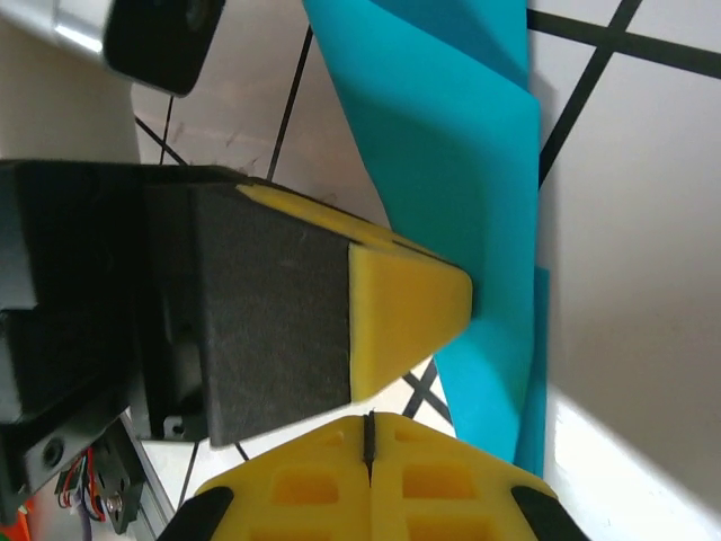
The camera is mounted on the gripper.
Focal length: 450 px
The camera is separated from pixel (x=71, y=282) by 8 cm.
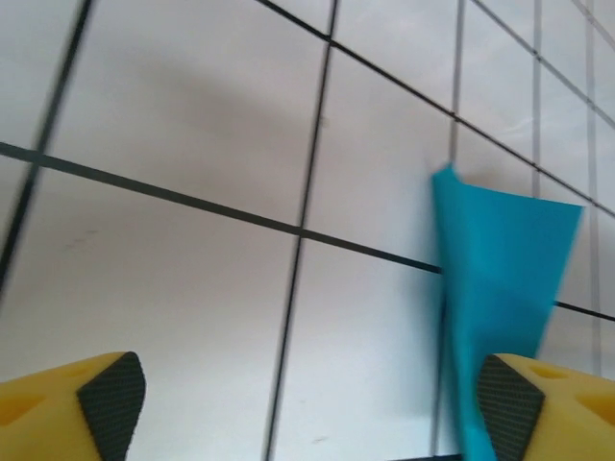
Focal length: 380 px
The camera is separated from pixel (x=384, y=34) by 21 cm.
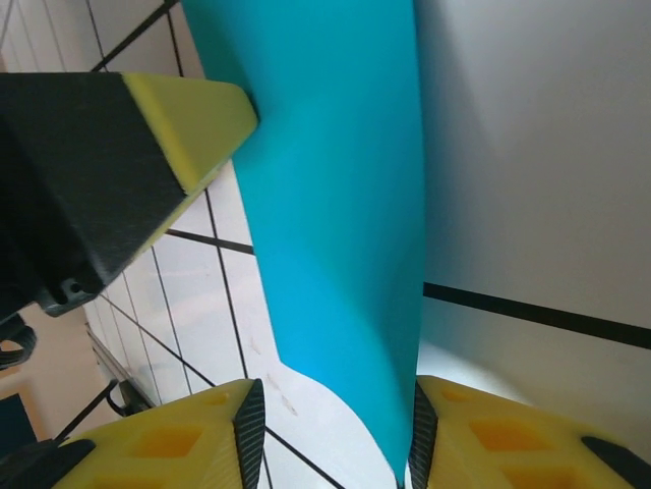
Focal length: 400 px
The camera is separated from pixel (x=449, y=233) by 9 cm.
